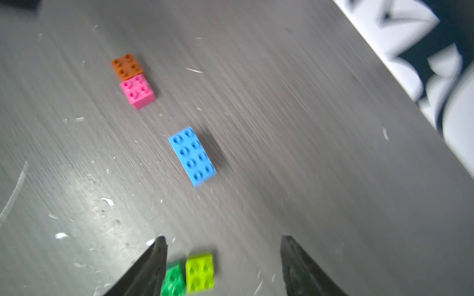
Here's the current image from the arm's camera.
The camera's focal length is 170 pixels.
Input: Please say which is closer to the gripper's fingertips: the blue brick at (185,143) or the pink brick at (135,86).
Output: The blue brick
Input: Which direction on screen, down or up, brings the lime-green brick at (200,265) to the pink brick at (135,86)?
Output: Up
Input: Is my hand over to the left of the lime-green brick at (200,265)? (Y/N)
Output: N
